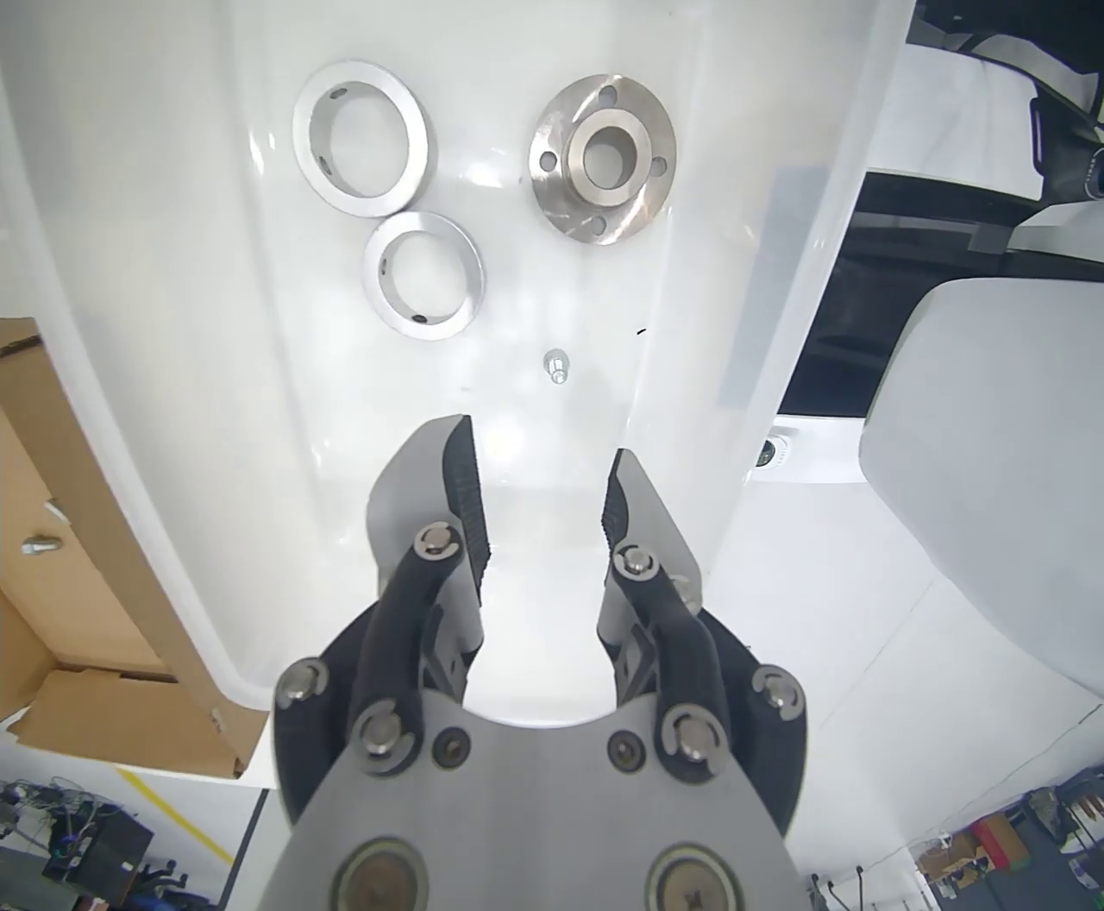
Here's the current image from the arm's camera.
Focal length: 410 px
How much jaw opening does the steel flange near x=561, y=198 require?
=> 5.7 centimetres.
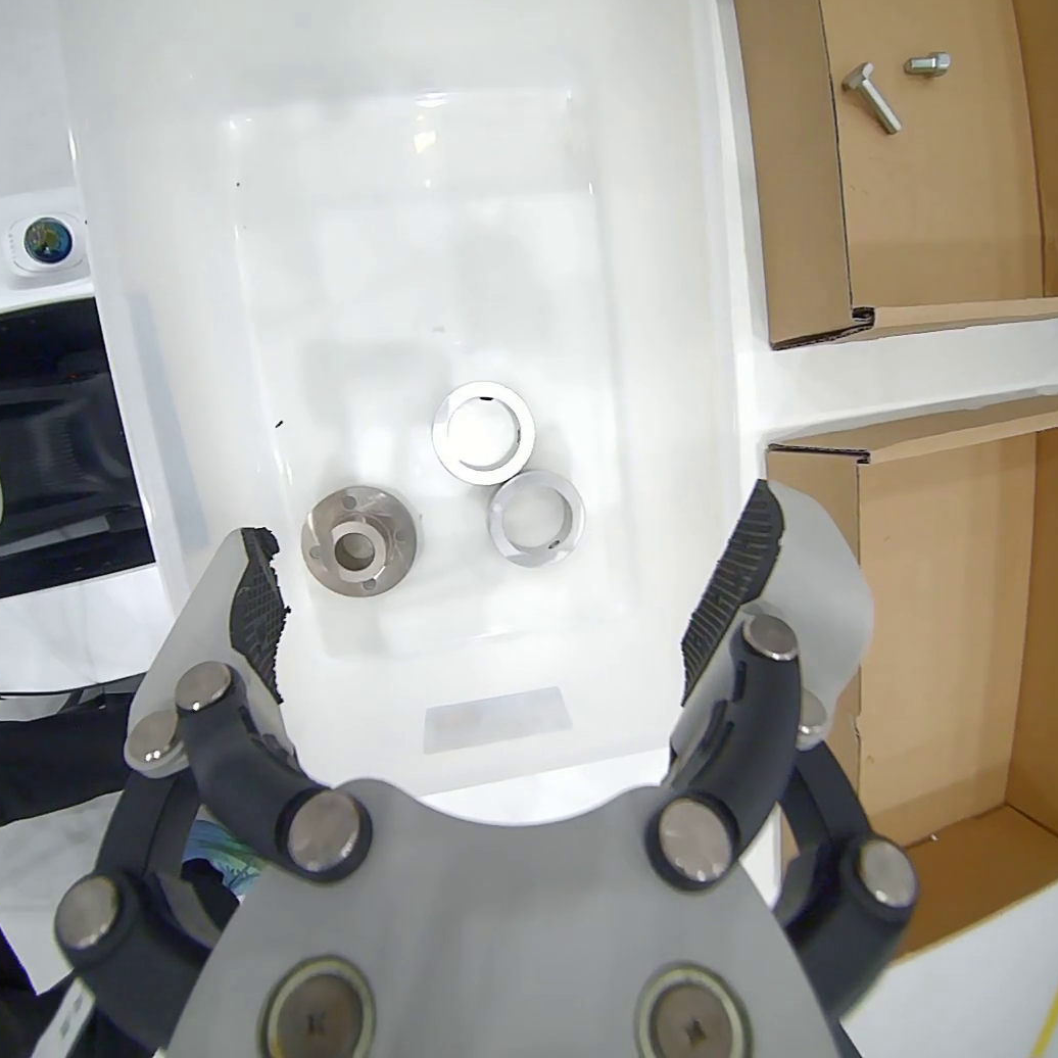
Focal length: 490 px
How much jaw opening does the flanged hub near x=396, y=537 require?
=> 5.6 centimetres.
